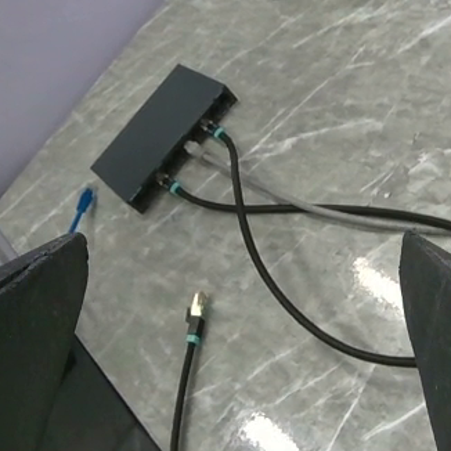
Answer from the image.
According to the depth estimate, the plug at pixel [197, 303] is 45 centimeters from the camera.
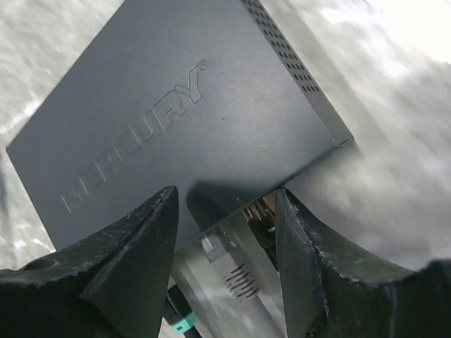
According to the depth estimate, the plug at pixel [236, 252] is 18 centimeters from the camera.
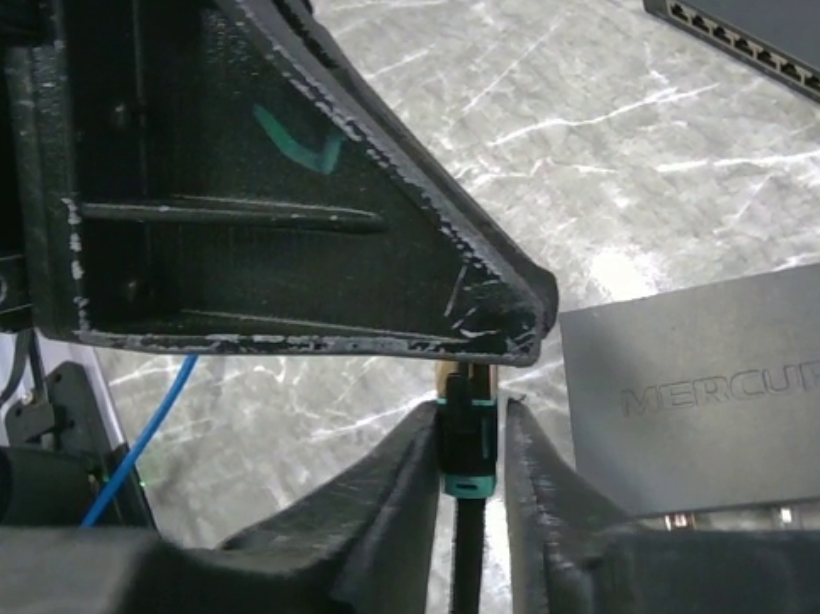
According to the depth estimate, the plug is 14 centimeters from the camera.
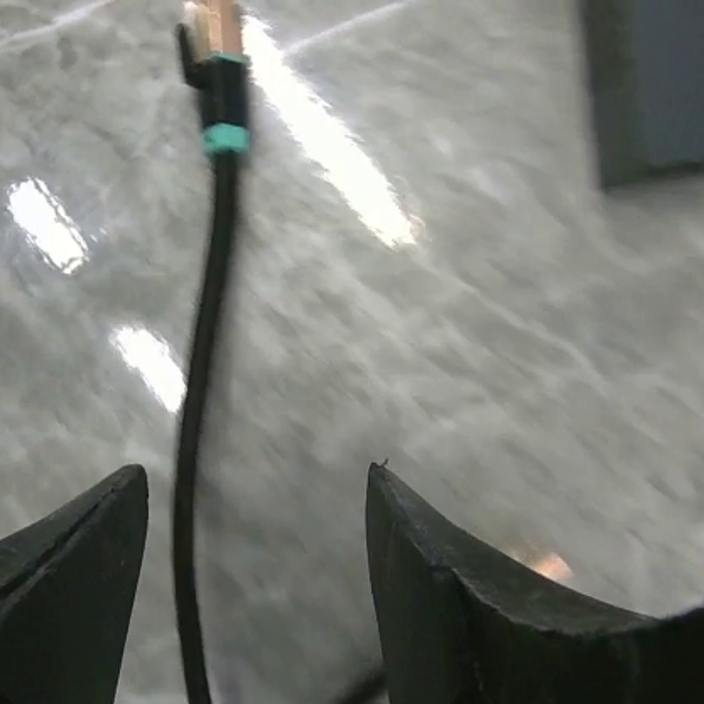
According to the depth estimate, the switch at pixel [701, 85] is 14 centimeters from the camera.
